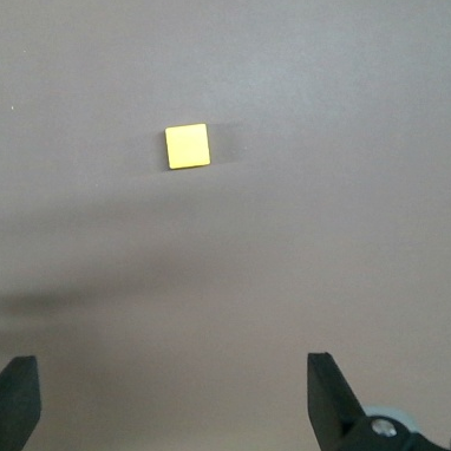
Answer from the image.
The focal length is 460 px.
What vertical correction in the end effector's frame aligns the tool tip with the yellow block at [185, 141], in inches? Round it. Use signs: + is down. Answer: -3
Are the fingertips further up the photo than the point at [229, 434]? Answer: yes
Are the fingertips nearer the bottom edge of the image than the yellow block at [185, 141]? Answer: yes
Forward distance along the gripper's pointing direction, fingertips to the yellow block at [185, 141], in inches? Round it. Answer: 17
